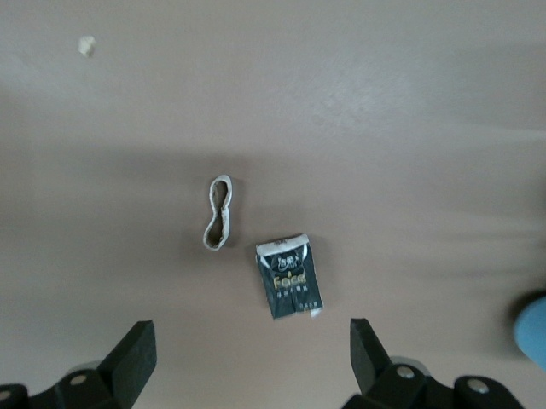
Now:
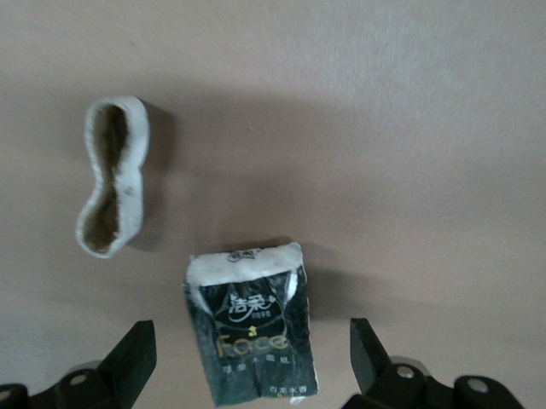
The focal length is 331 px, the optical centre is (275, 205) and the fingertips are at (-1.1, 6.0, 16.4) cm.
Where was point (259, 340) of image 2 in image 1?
[293, 278]
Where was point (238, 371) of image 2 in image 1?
[284, 295]
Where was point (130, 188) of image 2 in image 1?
[226, 216]
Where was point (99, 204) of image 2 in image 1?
[213, 224]
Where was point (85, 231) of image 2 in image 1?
[207, 238]
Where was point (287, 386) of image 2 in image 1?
[307, 302]
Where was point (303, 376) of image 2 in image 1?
[315, 297]
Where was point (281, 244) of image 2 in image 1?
[297, 236]
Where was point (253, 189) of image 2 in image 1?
[282, 211]
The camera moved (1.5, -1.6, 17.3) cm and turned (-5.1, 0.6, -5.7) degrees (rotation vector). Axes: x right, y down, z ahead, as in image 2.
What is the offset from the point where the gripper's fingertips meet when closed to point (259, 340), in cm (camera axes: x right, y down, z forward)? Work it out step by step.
Same point in image 1: (293, 278)
Lens distortion: small
Without the rotation = (293, 278) rotated by (5.1, -0.6, 5.7) degrees = (284, 249)
Disparity in y = 249 - 340 = -91 px
Pixels from centre = 249 - 205 = 44 px
Depth = (focal length · move down - pixels from centre · move ahead) / disparity = (331 · (-1.6) - 44 · 17.3) / (-91) = (-529.6 - 761.2) / (-91) = -1290.8 / (-91) = 14.2 cm
Right of the camera = (x - centre x) · depth / focal length = (259 - 275) · 14.2 / 331 = -0.7 cm
Down from the camera = (y - centre y) · depth / focal length = (340 - 205) · 14.2 / 331 = 5.8 cm
From the fingertips = (right, down, depth) - fingertips = (-0.7, 5.8, 14.2) - (-1.1, 6.0, 16.4) = (0.4, -0.2, -2.2) cm
Would closing now pinch that exact spot? yes
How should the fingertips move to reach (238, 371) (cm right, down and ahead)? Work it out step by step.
Same point in image 1: (284, 295)
Lens distortion: small
Without the rotation = (284, 295) rotated by (5.1, -0.6, 5.7) degrees = (273, 264)
Disparity in y = 264 - 371 = -107 px
Pixels from centre = 264 - 205 = 59 px
Depth = (focal length · move down - pixels from centre · move ahead) / disparity = (331 · (-1.6) - 59 · 17.3) / (-107) = (-529.6 - 1020.7) / (-107) = -1550.3 / (-107) = 14.5 cm
Right of the camera = (x - centre x) · depth / focal length = (238 - 275) · 14.5 / 331 = -1.6 cm
Down from the camera = (y - centre y) · depth / focal length = (371 - 205) · 14.5 / 331 = 7.3 cm
From the fingertips = (right, down, depth) - fingertips = (-1.6, 7.3, 14.5) - (-1.1, 6.0, 16.4) = (-0.5, 1.3, -1.9) cm
Would closing now pinch that exact spot? maybe
